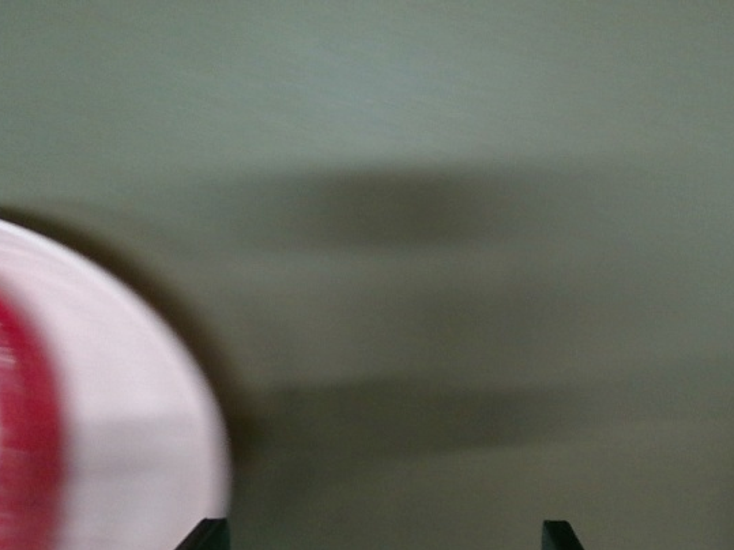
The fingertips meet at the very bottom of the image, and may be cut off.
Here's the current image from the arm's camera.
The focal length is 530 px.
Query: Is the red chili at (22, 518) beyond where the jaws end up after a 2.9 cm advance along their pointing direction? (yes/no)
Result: Yes.
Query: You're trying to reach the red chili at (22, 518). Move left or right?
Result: Left.
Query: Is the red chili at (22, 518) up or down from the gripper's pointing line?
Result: Down.
